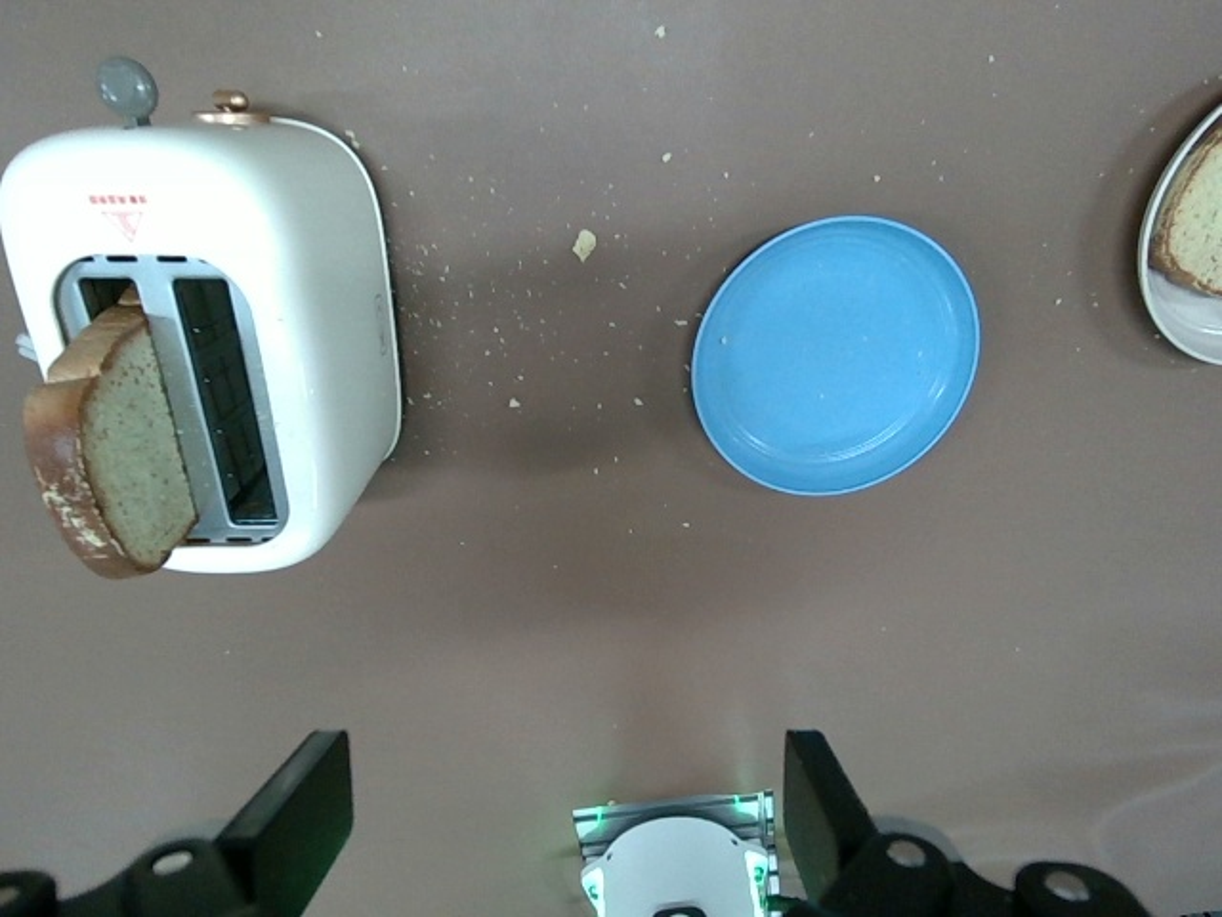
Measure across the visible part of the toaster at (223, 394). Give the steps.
True size ≈ 21.7 cm
Endpoints: (171, 126), (257, 569)
Size in pixels = √((257 - 171)² + (569 - 126)²) = 451 px
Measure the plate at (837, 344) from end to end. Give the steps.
True size ≈ 19.9 cm
Endpoints: (729, 462), (943, 249)
Size in pixels = √((943 - 729)² + (462 - 249)²) = 302 px
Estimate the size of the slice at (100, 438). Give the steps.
True size ≈ 10.5 cm
Endpoints: (74, 338), (136, 573)
Size in pixels = √((136 - 74)² + (573 - 338)²) = 243 px
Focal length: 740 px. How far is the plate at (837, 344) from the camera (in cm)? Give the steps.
Distance = focal length · true size / size in pixels = 740 · 19.9 / 302 = 48.8 cm
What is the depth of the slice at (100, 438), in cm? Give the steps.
Distance = focal length · true size / size in pixels = 740 · 10.5 / 243 = 32.0 cm
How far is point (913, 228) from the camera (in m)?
0.49
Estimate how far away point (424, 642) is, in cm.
62.0
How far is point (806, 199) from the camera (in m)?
0.48
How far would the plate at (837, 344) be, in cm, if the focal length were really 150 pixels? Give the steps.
Distance = focal length · true size / size in pixels = 150 · 19.9 / 302 = 9.9 cm
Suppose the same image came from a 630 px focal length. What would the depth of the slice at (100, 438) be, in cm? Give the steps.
Distance = focal length · true size / size in pixels = 630 · 10.5 / 243 = 27.2 cm
